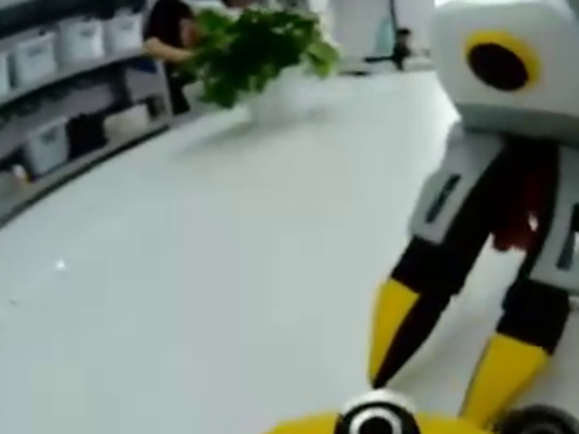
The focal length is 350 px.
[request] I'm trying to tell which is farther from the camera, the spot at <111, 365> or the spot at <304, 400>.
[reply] the spot at <111, 365>
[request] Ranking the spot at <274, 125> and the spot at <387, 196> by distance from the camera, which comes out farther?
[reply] the spot at <274, 125>
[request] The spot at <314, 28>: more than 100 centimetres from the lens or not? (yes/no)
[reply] no
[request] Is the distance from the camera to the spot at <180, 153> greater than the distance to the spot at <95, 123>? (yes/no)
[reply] no
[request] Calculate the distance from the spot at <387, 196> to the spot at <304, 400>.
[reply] 22.7 centimetres
